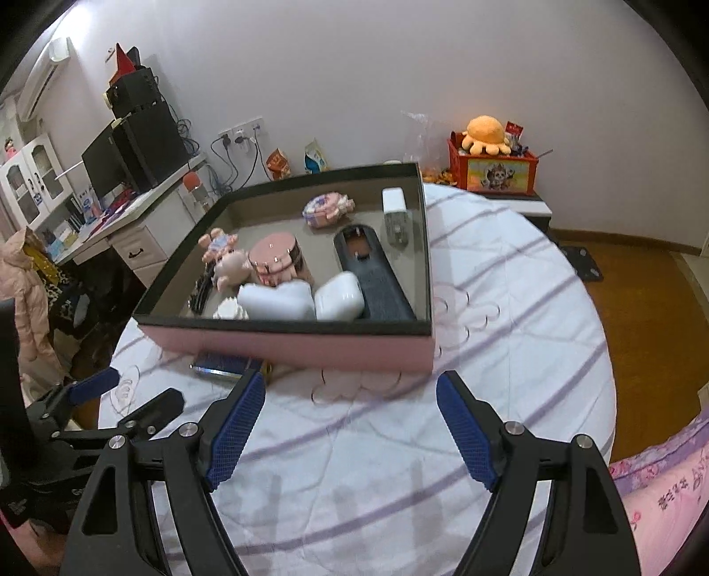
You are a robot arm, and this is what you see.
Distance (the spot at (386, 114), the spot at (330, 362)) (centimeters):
107.5
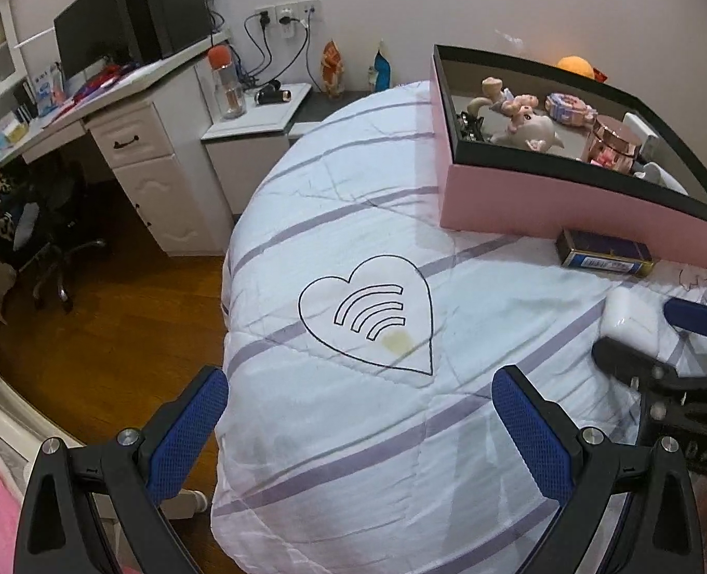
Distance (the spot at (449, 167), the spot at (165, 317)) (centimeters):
113.9
